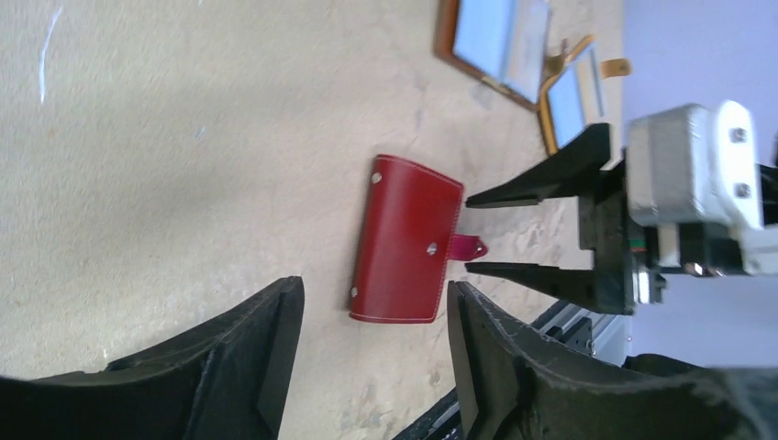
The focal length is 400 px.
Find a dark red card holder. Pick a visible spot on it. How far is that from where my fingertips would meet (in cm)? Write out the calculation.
Where the fingertips would meet: pixel (374, 287), depth ~ 14.8 cm
Dark red card holder: pixel (409, 242), depth ~ 25.9 cm
Forward = object depth - fingertip depth = 25.9 - 14.8 = 11.1 cm
Right of the fingertips ~ 1.7 cm
Down from the fingertips ~ -1.1 cm
Distance = sqrt(forward**2 + right**2 + down**2) = sqrt(11.1**2 + 1.7**2 + (-1.1)**2) = 11.3 cm
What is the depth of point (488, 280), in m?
0.370
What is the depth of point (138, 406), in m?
0.053
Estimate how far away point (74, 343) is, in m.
0.160
